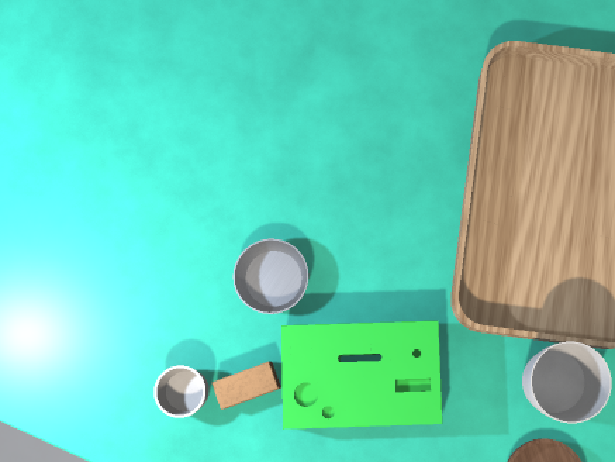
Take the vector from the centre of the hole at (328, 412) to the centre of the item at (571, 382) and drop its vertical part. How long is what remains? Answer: 22.9 centimeters
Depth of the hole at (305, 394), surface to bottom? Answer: 0.5 centimeters
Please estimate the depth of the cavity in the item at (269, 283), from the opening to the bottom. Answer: 2.0 centimeters
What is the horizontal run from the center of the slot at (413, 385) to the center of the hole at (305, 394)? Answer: 10.4 centimeters
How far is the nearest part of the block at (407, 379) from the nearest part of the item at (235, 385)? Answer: 0.6 centimeters
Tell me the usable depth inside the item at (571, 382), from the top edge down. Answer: 8.0 centimeters
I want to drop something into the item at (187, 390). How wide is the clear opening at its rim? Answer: 4.5 centimeters
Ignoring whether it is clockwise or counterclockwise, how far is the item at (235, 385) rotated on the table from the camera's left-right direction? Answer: 20 degrees
